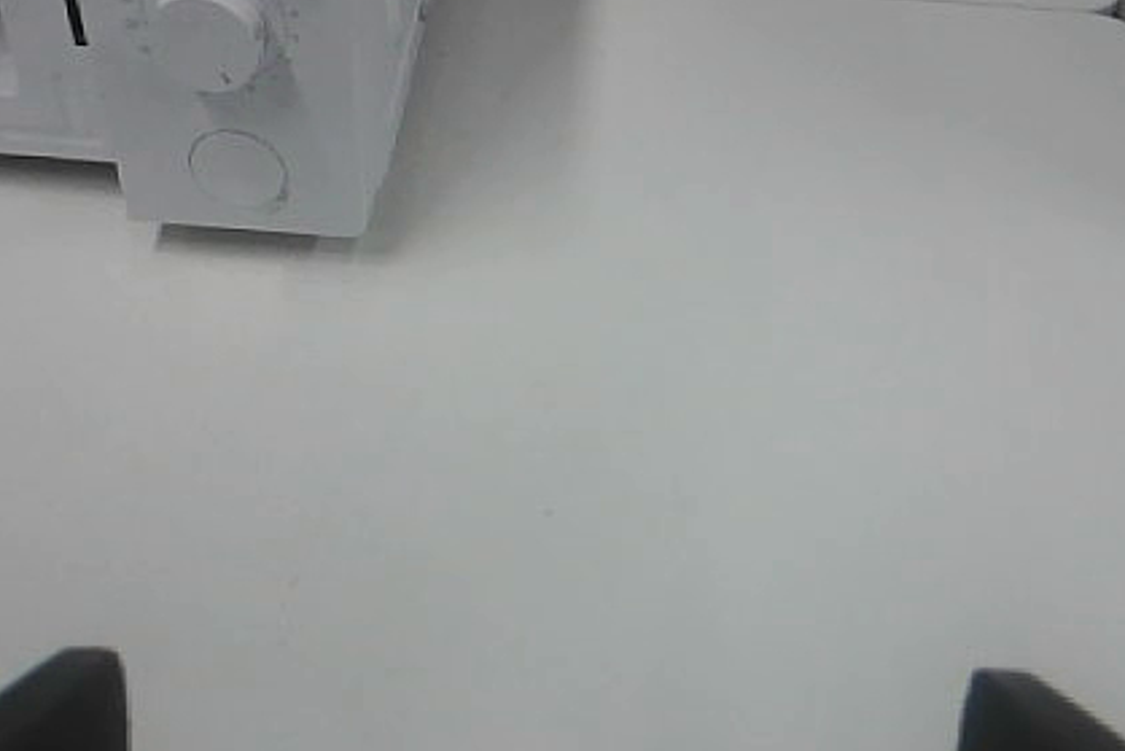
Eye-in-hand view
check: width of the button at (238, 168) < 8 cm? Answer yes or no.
yes
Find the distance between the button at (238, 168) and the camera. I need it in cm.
about 49.6 cm
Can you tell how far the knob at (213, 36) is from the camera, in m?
about 0.441 m
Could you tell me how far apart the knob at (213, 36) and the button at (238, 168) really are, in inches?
about 2.5 in
